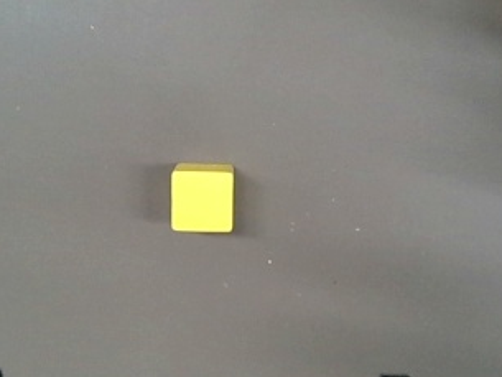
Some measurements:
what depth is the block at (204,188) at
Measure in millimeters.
about 506 millimeters
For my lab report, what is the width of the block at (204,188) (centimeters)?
about 4.8 centimeters
